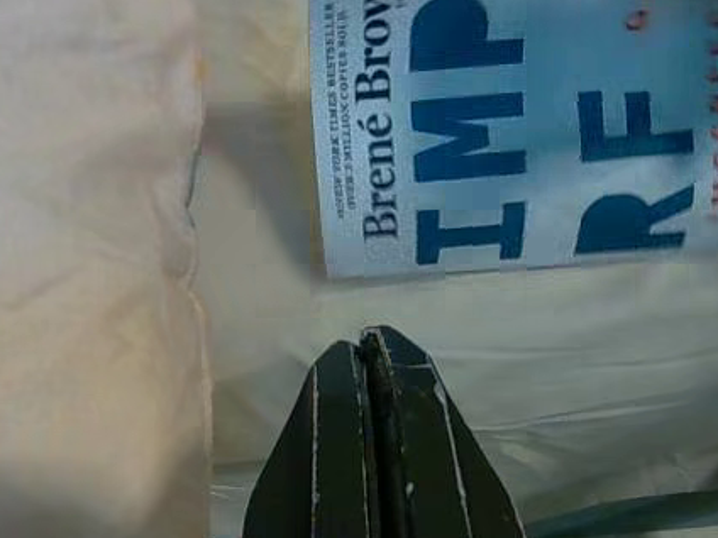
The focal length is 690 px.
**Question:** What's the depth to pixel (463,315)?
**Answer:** 0.259 meters

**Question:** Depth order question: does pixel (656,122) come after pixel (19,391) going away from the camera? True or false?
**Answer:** true

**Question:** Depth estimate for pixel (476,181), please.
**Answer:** 0.259 meters

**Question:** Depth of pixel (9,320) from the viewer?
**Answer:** 0.162 meters

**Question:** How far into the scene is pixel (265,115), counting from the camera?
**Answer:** 0.308 meters

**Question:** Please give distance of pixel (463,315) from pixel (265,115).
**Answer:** 0.126 meters

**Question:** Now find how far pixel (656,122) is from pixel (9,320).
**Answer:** 0.221 meters

